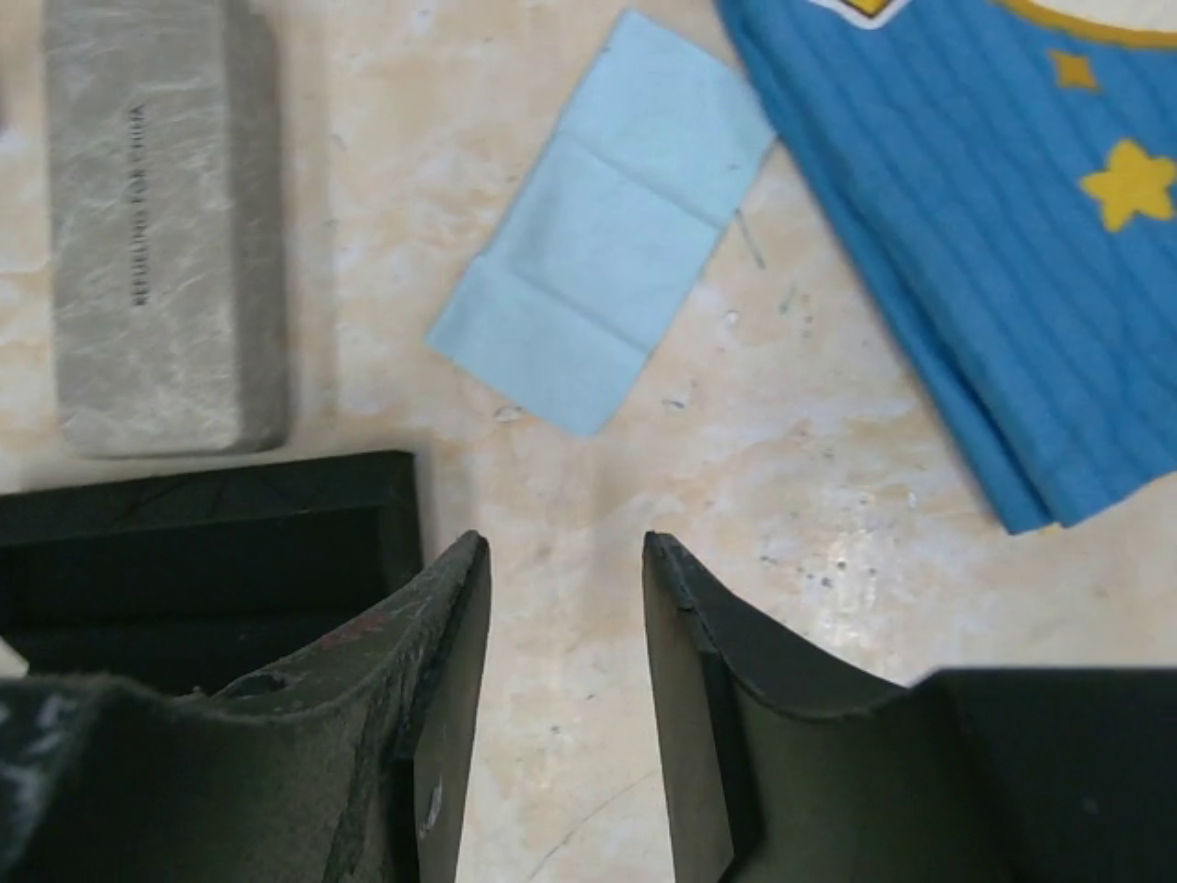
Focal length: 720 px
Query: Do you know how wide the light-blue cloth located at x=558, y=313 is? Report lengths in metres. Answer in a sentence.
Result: To grasp the light-blue cloth located at x=558, y=313, the gripper must open about 0.068 m.
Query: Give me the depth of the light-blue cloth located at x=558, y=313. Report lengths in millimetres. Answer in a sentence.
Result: The range from the camera to the light-blue cloth located at x=558, y=313 is 251 mm.
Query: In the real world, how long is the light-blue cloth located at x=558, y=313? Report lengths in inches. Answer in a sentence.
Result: Taking its longest dimension, the light-blue cloth located at x=558, y=313 measures about 5.3 in.
